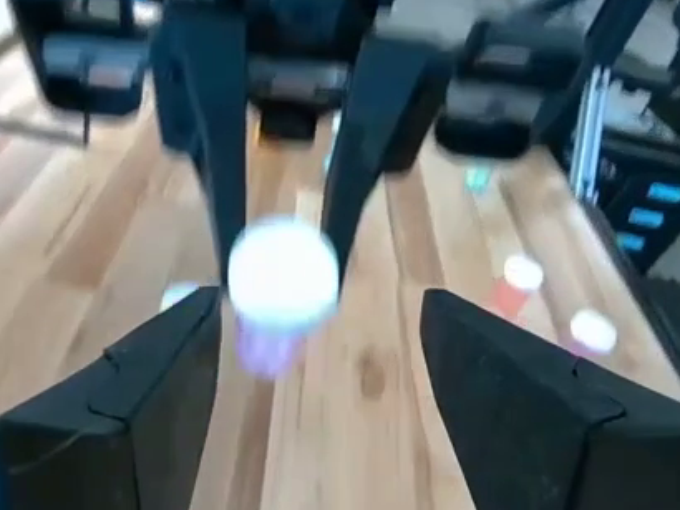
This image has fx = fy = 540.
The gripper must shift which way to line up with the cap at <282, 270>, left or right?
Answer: Left for the cap at <282, 270>.
